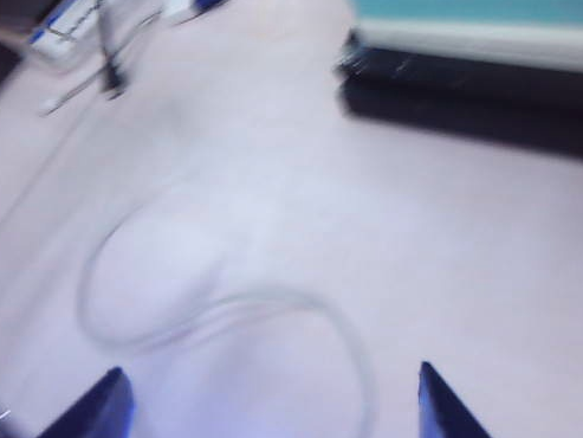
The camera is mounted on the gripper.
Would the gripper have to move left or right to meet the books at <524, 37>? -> right
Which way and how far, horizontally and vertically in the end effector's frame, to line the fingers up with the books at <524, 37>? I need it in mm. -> 121 to the right, 23 down
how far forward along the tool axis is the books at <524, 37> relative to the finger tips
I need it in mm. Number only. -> 257
